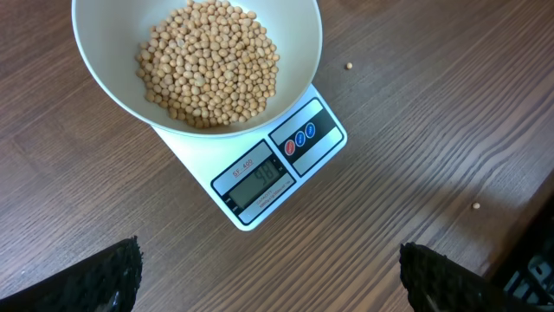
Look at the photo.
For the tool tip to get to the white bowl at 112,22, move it 12 centimeters left, 7 centimeters up and 16 centimeters forward.
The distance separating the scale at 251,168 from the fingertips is 18 centimeters.
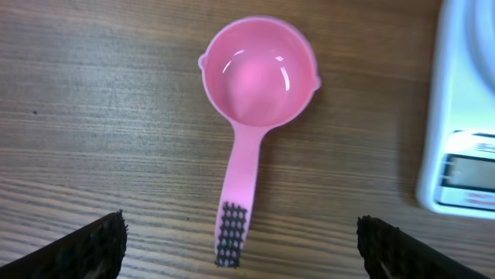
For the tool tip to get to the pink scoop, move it 1 centimeter right, 4 centimeters up and 13 centimeters forward.
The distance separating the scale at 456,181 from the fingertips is 17 centimeters.
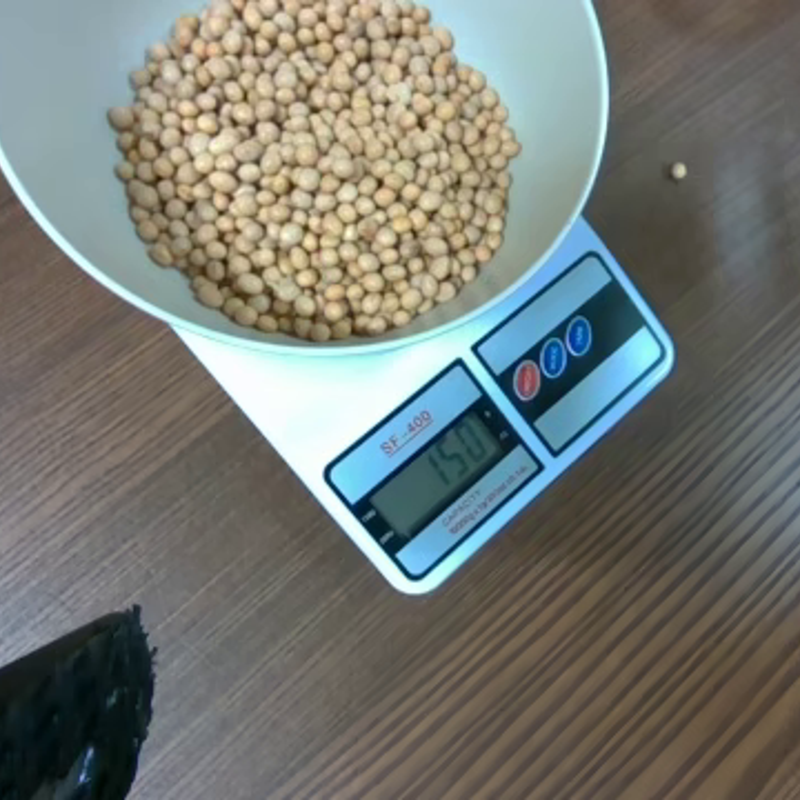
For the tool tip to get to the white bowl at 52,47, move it 13 centimeters left, 7 centimeters up and 15 centimeters forward.
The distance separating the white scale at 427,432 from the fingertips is 18 centimeters.
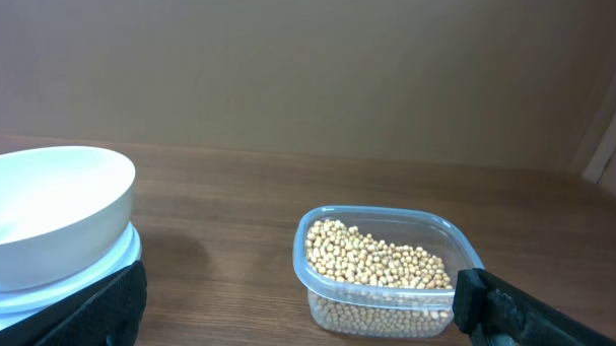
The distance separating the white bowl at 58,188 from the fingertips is 37 centimeters.
